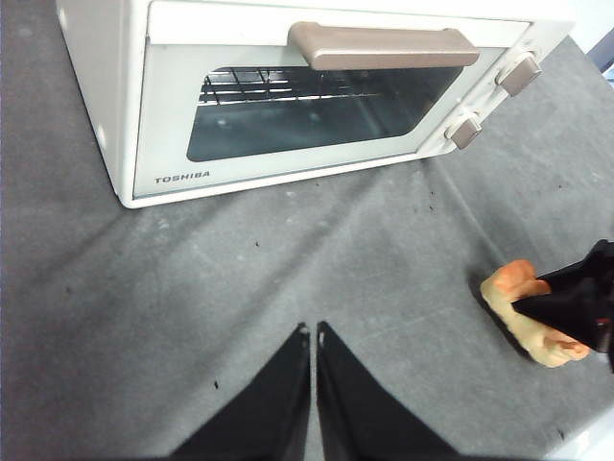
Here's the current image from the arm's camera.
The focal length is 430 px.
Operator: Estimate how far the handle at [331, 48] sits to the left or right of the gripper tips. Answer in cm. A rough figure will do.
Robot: 1 to the right
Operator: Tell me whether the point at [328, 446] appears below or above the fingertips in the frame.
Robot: below
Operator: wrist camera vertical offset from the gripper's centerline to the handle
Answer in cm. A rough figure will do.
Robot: 8 up
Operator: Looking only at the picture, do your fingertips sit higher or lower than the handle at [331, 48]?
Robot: lower
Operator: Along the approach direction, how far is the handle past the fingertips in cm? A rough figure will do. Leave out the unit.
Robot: 13
